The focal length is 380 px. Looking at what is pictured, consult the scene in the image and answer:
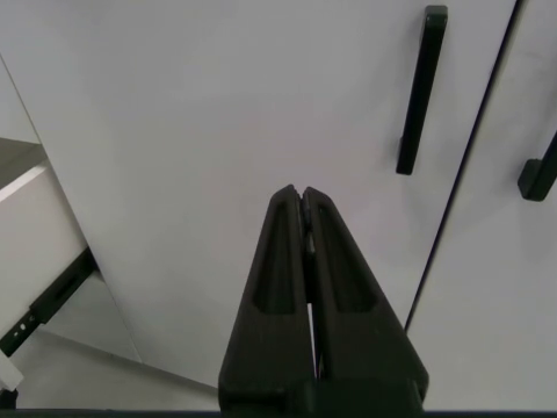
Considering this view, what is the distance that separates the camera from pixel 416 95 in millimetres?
205

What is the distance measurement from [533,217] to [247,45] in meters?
0.211

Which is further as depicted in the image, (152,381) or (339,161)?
(152,381)

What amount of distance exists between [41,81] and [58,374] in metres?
0.627

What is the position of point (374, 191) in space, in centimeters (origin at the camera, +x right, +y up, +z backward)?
(6.8, 1.3, -26.6)

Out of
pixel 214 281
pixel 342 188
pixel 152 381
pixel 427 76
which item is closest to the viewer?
pixel 427 76

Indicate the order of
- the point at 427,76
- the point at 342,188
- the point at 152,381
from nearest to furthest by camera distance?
the point at 427,76, the point at 342,188, the point at 152,381

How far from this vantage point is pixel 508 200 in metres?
0.239

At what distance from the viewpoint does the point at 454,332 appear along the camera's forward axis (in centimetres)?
32.7

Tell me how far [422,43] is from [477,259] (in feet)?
0.529

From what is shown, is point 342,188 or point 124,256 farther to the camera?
point 124,256

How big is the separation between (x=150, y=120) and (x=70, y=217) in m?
0.217

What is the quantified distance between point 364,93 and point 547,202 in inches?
5.20

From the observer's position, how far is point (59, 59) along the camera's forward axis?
284mm

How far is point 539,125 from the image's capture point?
209 mm

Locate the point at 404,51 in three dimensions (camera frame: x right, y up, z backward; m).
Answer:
(0.070, 0.088, -0.209)

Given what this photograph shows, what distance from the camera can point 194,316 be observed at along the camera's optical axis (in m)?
0.456

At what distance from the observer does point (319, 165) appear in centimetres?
26.7

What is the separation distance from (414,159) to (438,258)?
93 mm

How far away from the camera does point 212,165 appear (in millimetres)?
298

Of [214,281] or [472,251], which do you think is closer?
[472,251]

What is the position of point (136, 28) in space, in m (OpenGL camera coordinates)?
(-0.094, 0.120, -0.248)

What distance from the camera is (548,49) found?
0.610ft
